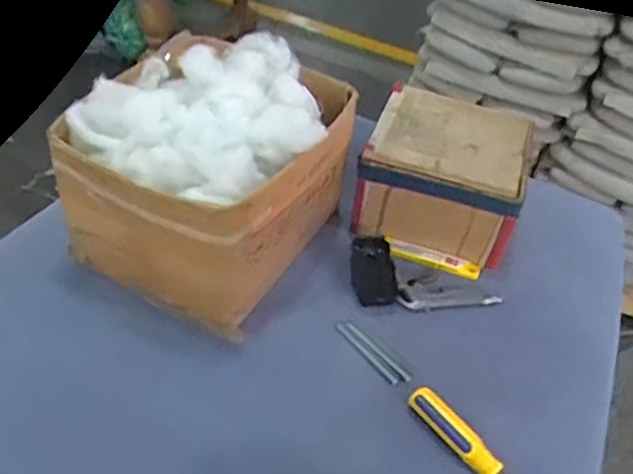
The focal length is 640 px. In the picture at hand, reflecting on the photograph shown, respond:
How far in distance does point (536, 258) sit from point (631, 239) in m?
0.976

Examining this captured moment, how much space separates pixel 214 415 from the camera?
65.4cm

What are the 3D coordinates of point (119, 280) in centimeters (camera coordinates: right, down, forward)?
(-23.9, 5.3, 77.3)

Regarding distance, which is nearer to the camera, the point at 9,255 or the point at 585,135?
the point at 9,255

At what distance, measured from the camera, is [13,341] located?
0.727 meters

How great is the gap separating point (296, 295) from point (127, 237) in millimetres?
219

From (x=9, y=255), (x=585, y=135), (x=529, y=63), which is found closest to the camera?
(x=9, y=255)

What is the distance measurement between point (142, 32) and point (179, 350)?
2285 mm

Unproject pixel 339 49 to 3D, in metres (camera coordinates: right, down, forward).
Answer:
(0.101, -0.829, 2.821)

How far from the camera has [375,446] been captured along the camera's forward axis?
660mm

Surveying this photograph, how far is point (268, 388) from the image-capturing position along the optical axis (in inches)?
27.56

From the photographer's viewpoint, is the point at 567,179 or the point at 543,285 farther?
the point at 567,179

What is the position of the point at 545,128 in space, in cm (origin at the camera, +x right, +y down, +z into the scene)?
(59.1, -28.1, 164.6)

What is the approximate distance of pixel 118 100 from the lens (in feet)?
2.278

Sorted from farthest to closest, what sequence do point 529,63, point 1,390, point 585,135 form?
1. point 585,135
2. point 529,63
3. point 1,390

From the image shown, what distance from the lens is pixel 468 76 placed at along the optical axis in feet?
5.361

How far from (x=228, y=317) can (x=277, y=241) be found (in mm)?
105

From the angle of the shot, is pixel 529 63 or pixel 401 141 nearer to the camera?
pixel 401 141

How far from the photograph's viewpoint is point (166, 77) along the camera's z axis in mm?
804

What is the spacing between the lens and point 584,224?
36.76 inches

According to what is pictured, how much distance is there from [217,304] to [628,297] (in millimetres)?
1446

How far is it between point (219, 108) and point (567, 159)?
51.49 inches

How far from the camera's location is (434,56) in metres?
1.749
